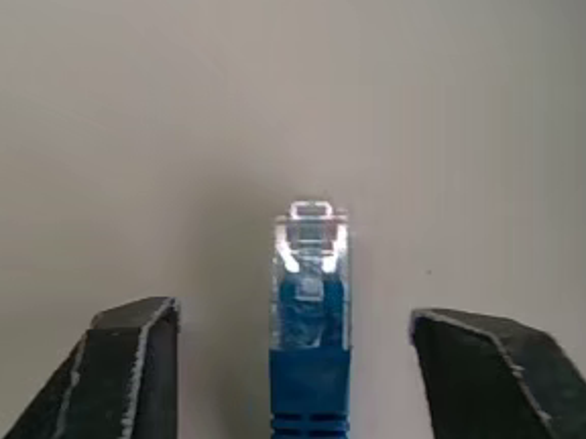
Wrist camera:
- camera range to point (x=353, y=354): 0.117 metres
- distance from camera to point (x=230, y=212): 0.125 metres
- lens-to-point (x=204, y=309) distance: 0.117 metres
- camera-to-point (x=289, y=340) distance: 0.116 metres
